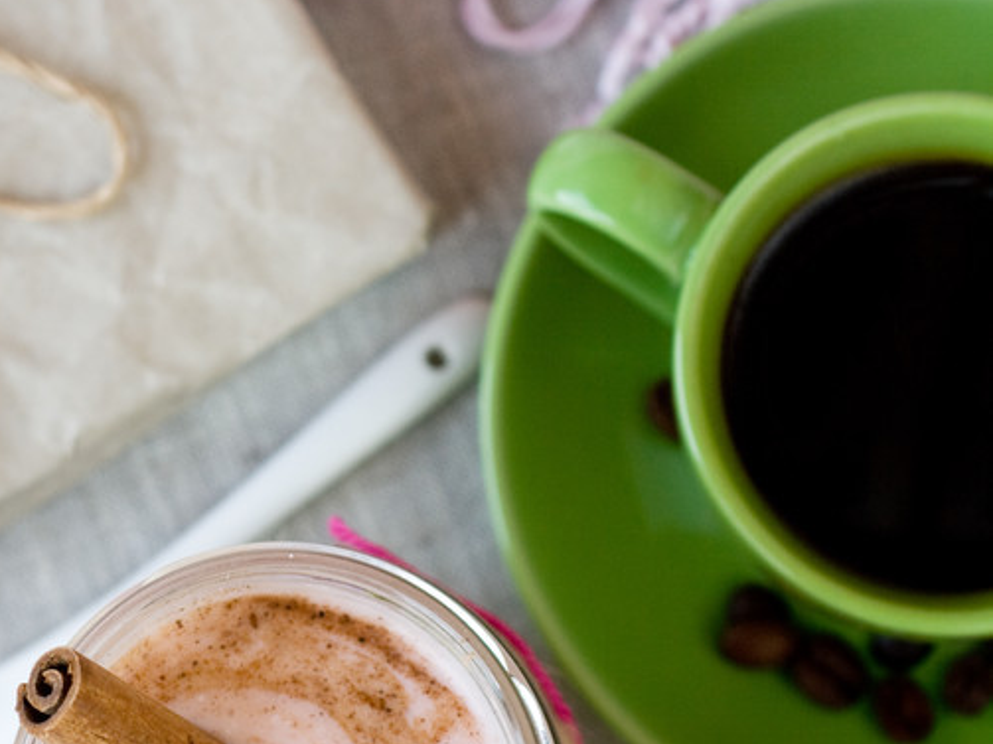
Q1. How far away from the viewer does the green cup handle @ (622, 212) sit? Answer in a sentence.
A1. From the viewpoint of this photo, the green cup handle @ (622, 212) is 333 mm away.

Q2. Distance between the cinnamon stick @ (135, 741) and the green cup handle @ (622, 212) please
Answer in a sentence.
A2. The green cup handle @ (622, 212) lies at a distance from the cinnamon stick @ (135, 741) of about 107 mm.

Q3. How far from the camera would you say the cinnamon stick @ (135, 741) is? Answer in a sentence.
A3. From the lens, the cinnamon stick @ (135, 741) is about 276 mm away.

